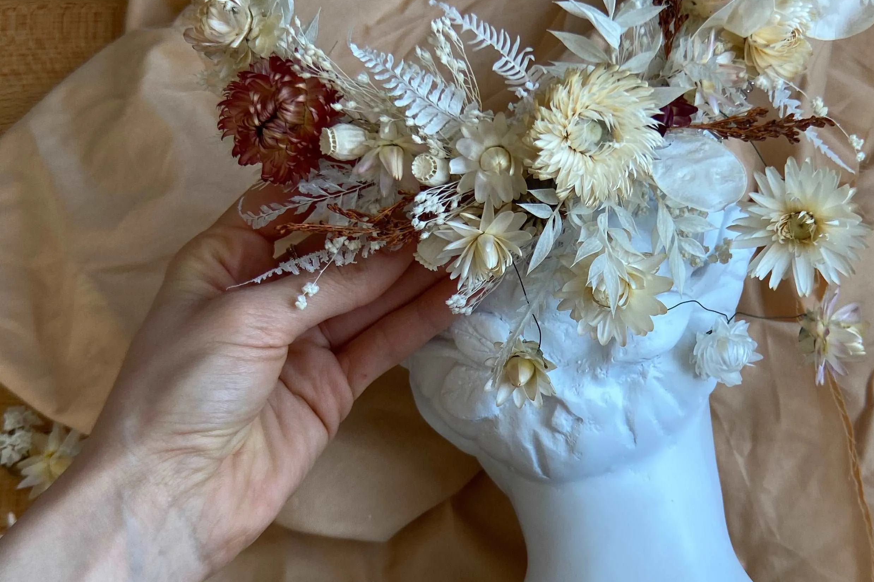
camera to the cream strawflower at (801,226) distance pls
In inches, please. 18.3 inches.
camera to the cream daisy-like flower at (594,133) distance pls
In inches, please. 17.4 inches.
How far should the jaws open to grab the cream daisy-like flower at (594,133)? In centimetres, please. 3.9 centimetres.
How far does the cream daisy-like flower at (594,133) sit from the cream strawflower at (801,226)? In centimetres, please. 7.4 centimetres.
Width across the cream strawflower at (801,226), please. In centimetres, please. 4.1 centimetres.
